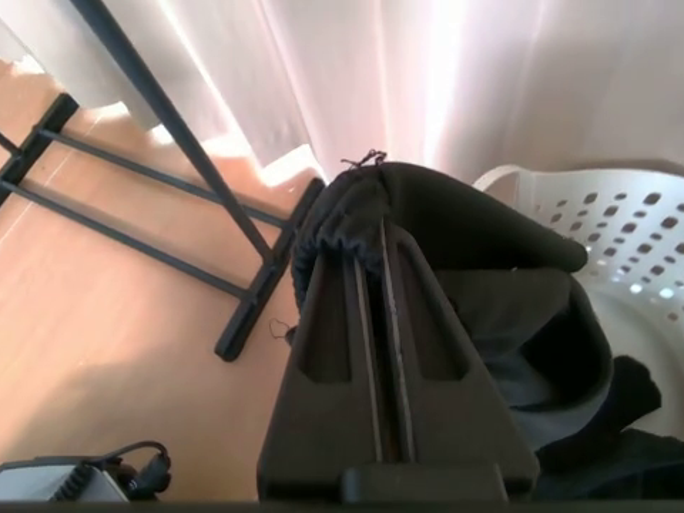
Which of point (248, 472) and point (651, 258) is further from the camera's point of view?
point (248, 472)

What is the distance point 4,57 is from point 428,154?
1.28 metres

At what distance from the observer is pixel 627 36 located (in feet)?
1.33

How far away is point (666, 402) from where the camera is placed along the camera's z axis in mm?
695

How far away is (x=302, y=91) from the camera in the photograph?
69.8 centimetres

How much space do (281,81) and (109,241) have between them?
0.53m

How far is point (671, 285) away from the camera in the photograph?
661 millimetres

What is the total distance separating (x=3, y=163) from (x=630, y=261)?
1.40m

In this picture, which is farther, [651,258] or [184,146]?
[651,258]

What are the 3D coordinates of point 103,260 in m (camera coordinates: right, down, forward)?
(-0.519, 0.008, 1.000)

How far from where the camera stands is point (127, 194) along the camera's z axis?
1.06 m

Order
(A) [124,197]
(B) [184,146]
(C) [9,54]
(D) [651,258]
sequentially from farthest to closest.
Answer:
1. (C) [9,54]
2. (A) [124,197]
3. (D) [651,258]
4. (B) [184,146]

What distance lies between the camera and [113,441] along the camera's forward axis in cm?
83.8

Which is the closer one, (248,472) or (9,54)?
(248,472)

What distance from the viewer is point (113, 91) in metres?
1.10

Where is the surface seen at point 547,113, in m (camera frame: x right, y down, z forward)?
(0.239, -0.166, 0.545)

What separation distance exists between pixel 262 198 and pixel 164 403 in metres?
0.45

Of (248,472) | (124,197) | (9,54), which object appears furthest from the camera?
(9,54)

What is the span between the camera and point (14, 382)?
3.011 ft

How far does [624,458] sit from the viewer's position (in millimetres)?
416

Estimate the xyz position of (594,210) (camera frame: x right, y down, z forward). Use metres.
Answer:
(0.323, -0.059, 0.601)

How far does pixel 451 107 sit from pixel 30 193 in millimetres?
1022

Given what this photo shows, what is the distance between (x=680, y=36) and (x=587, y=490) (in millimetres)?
395
